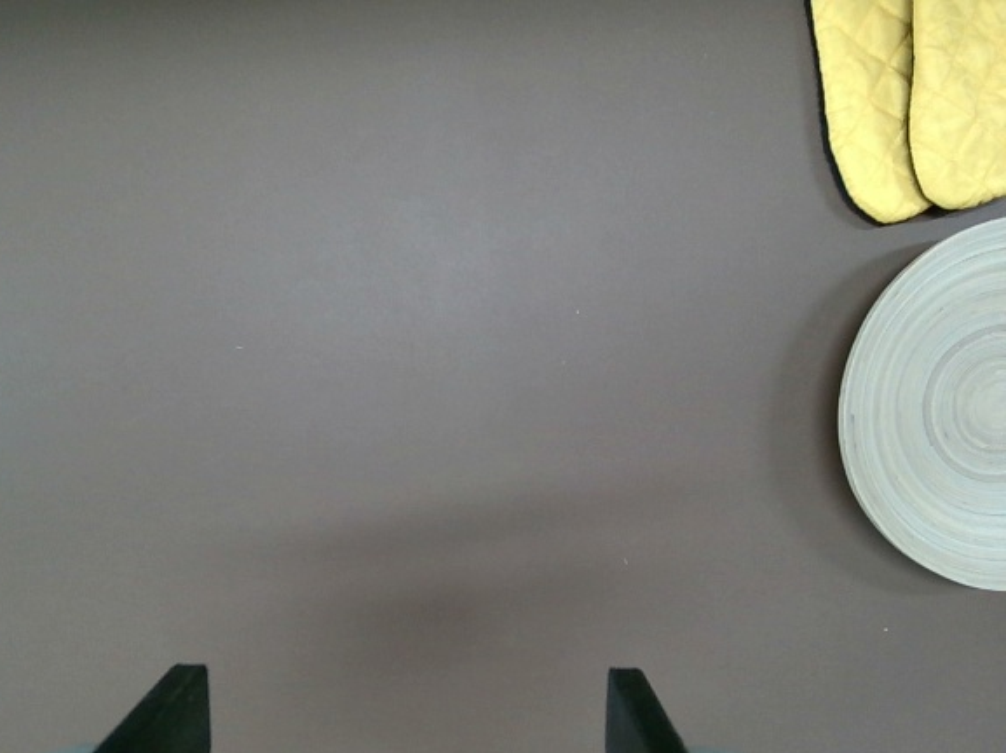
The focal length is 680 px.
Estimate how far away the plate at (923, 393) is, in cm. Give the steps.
Actual size ≈ 25.3 cm
Opposite edges: (922, 255), (922, 563)
Apparent size = 563 - 255 = 308 px
Depth = focal length * actual size / apparent size = 680 * 25.3 / 308 = 55.9 cm
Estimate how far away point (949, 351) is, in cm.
54.9
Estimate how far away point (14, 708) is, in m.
0.58
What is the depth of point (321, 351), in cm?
55.4
